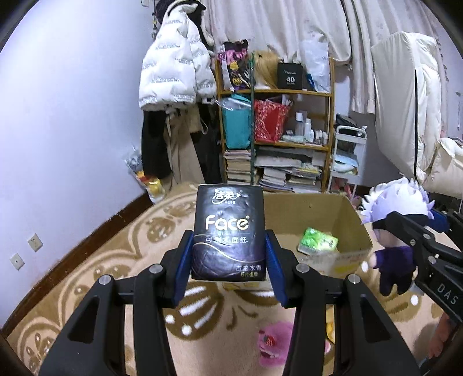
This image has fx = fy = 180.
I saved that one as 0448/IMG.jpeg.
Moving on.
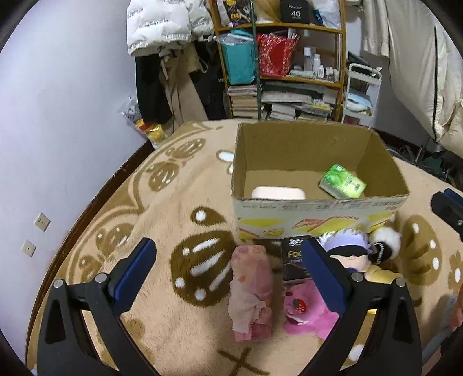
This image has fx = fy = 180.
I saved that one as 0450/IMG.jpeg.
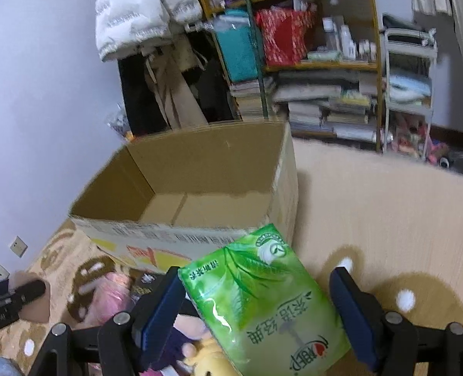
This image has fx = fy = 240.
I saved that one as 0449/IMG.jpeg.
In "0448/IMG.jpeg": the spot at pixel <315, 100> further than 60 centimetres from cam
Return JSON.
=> {"estimate": true}
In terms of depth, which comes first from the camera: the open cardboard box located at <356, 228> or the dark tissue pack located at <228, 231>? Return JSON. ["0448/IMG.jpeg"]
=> {"estimate": "dark tissue pack"}
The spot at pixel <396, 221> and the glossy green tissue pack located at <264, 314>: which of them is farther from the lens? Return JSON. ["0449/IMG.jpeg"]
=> {"estimate": "spot at pixel <396, 221>"}
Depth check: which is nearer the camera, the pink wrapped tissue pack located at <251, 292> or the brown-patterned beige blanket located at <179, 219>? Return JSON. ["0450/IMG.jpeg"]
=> {"estimate": "pink wrapped tissue pack"}
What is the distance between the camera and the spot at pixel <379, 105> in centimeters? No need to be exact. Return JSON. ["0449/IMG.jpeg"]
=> {"estimate_cm": 76}
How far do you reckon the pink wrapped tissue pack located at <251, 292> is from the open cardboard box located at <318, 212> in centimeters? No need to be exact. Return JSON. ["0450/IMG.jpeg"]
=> {"estimate_cm": 12}
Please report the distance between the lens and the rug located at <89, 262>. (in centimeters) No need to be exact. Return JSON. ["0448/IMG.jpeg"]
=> {"estimate_cm": 33}
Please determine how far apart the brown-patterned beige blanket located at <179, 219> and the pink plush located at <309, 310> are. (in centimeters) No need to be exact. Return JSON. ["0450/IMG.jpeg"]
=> {"estimate_cm": 24}
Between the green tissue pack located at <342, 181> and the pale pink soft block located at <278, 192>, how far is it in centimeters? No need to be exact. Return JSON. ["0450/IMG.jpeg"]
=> {"estimate_cm": 13}
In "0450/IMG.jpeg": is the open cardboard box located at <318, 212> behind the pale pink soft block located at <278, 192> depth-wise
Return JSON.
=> {"estimate": false}
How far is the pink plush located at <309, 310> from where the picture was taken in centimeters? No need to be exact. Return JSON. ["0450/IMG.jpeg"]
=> {"estimate_cm": 15}
